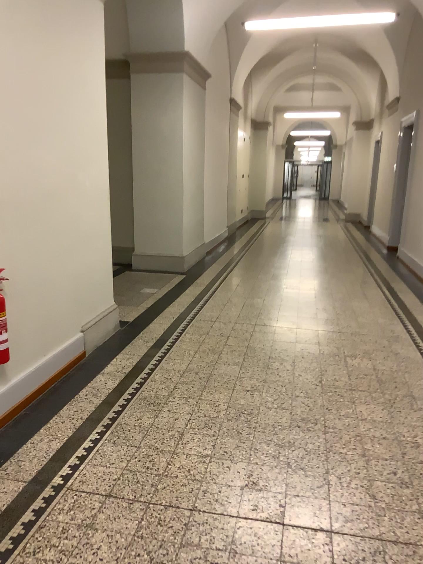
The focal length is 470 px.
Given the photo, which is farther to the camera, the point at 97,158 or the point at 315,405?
the point at 97,158

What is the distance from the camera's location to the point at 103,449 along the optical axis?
2.51 m

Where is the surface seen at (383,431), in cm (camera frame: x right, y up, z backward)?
(101, -91, -273)

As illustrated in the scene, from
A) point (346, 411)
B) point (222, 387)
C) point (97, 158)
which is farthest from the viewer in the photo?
point (97, 158)

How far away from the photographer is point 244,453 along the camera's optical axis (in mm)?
2500

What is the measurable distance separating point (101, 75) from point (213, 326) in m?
2.40

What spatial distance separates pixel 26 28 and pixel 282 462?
9.48 feet

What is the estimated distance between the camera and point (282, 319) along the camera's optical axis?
4707 millimetres

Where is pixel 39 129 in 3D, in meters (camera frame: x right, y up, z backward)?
(-1.09, 0.93, -2.99)

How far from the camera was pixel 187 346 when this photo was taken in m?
4.01

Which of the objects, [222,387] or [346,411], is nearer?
[346,411]

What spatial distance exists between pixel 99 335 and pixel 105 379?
29.5 inches

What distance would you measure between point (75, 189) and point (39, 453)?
1.92 metres

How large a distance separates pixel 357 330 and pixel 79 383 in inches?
102

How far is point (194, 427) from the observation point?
2.75 meters

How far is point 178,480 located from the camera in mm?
2273

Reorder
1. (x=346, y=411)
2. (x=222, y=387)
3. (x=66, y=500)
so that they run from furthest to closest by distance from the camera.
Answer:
(x=222, y=387) > (x=346, y=411) > (x=66, y=500)

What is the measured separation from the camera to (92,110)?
3.66m

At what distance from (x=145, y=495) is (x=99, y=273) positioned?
2229 mm

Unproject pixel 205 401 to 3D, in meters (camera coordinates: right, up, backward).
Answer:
(-0.04, -0.82, -3.07)

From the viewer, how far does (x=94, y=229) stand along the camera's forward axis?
12.8 feet

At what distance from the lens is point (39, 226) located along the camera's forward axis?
3.06m

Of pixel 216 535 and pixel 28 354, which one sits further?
pixel 28 354
